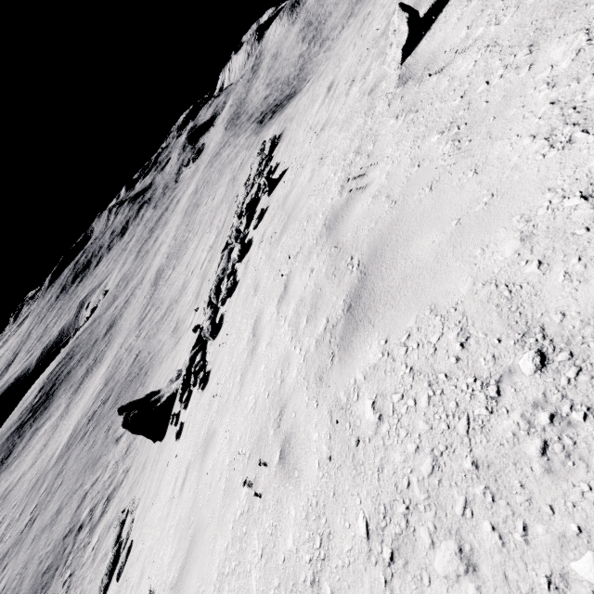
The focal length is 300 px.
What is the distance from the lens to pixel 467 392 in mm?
1354

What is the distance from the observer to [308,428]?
2.37 metres

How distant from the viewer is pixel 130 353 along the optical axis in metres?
29.2

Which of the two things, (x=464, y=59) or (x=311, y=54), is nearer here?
(x=464, y=59)

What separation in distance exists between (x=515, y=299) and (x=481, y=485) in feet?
2.63

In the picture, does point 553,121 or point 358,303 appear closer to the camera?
point 553,121

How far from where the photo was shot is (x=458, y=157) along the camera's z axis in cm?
223

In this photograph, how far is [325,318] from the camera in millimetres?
2877

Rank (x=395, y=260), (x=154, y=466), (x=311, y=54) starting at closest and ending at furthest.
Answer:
(x=395, y=260), (x=154, y=466), (x=311, y=54)

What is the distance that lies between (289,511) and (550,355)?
6.50 ft

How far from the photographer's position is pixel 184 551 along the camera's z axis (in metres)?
4.11

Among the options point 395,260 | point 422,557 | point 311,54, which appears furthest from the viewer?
point 311,54

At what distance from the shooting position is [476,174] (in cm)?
197

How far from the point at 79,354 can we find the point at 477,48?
68.0m

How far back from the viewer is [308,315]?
10.7 ft

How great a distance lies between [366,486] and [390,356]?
0.74m

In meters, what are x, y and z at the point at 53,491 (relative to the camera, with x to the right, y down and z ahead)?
(-18.11, 14.45, 22.08)

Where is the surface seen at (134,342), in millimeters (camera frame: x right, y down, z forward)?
(-16907, 4672, 30828)

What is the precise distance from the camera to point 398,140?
3.29m

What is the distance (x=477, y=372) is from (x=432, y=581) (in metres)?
0.83

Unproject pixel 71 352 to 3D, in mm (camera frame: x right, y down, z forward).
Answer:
(-45066, 11057, 59469)

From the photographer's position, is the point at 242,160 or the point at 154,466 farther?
the point at 242,160

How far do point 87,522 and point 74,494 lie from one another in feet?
14.5
